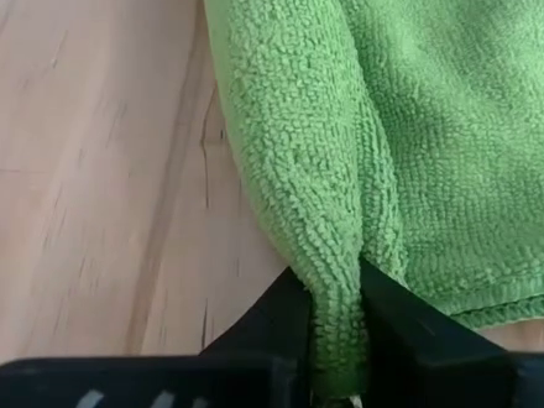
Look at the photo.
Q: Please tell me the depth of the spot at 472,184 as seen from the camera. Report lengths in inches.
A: The spot at 472,184 sits 4.5 inches from the camera.
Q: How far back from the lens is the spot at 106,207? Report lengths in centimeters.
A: The spot at 106,207 has a depth from the camera of 11.4 centimeters.
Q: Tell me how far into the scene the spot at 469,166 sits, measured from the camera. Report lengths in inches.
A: Along the camera's viewing axis, the spot at 469,166 is 4.5 inches out.
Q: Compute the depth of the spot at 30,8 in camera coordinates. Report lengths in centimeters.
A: Seen from the camera, the spot at 30,8 lies at a depth of 14.2 centimeters.
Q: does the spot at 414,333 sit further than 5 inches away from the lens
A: No
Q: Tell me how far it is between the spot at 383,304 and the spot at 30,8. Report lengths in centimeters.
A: The direct distance between the spot at 383,304 and the spot at 30,8 works out to 15.3 centimeters.
